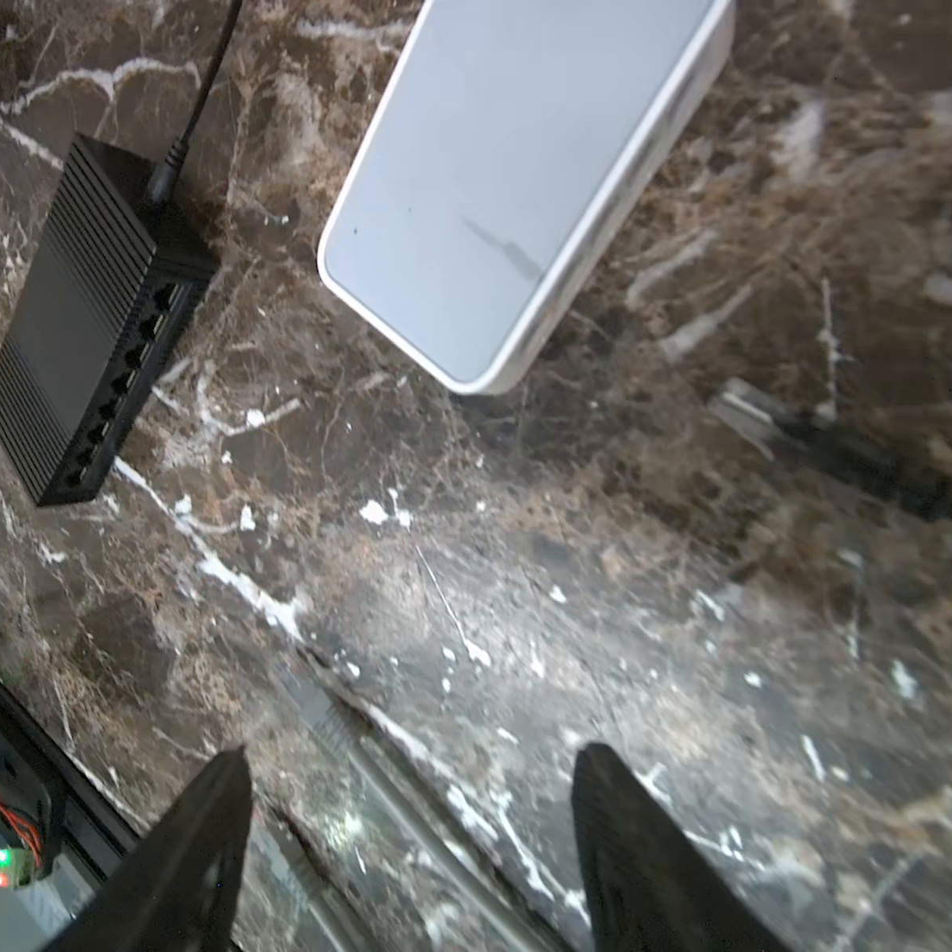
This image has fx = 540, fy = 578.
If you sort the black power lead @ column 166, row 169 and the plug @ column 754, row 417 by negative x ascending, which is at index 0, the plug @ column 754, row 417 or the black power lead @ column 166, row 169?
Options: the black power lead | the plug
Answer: the plug
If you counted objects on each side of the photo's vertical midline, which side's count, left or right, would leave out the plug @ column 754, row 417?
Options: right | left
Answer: left
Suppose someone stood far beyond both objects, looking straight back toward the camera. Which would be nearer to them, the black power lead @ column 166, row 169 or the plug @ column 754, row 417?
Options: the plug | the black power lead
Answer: the black power lead
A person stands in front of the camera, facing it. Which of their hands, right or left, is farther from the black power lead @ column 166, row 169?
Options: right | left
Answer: left
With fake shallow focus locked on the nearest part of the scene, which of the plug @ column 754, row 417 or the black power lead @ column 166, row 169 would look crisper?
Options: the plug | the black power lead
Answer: the plug
